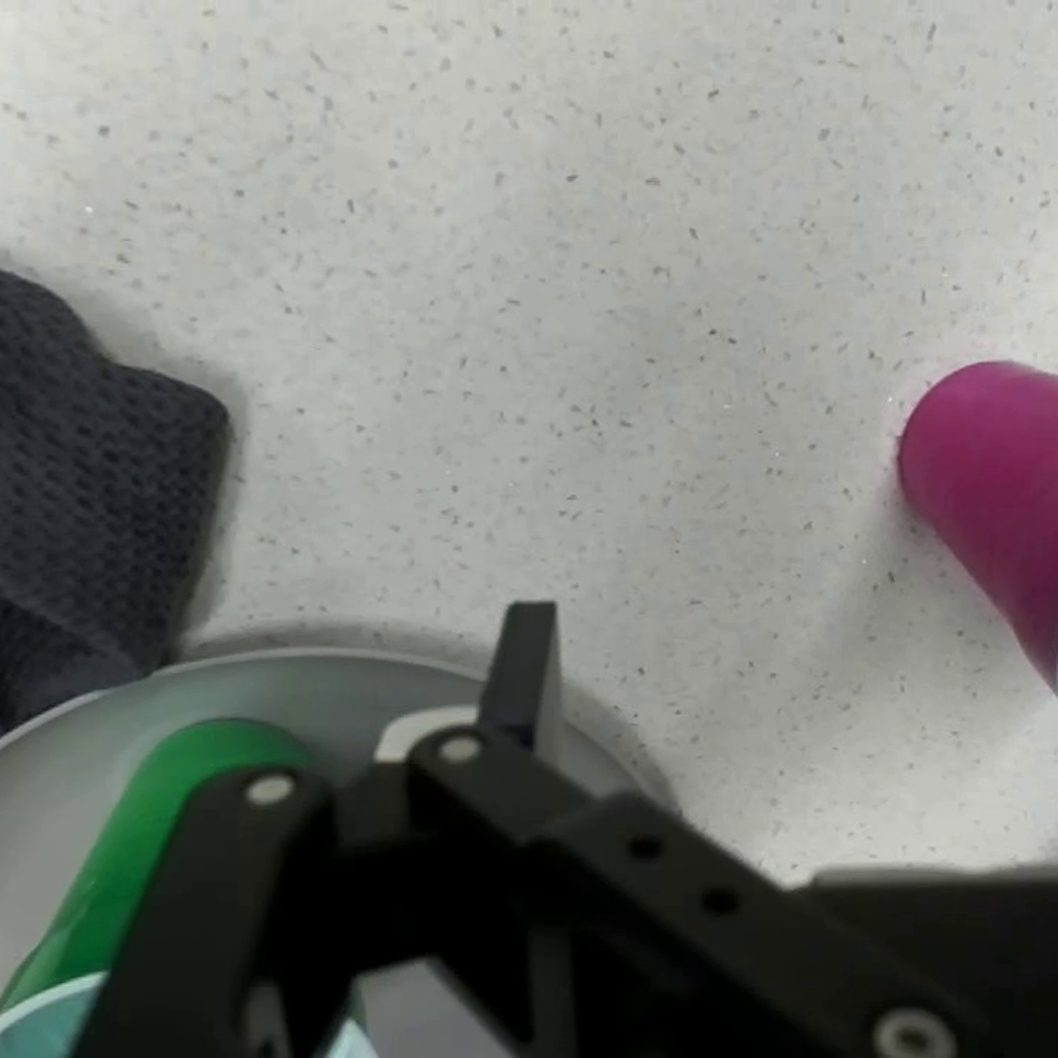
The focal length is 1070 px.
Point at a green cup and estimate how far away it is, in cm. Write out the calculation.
Pixel: (216, 747)
Edge pixels: (7, 985), (262, 723)
Apparent size = √((262 − 7)² + (985 − 723)²) = 366 px
Real size ≈ 9.7 cm
Depth = focal length × real size ÷ apparent size = 1070 × 9.7 ÷ 366 = 28.4 cm
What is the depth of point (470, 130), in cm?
27.5
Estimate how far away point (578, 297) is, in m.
0.30
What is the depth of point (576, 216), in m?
0.29
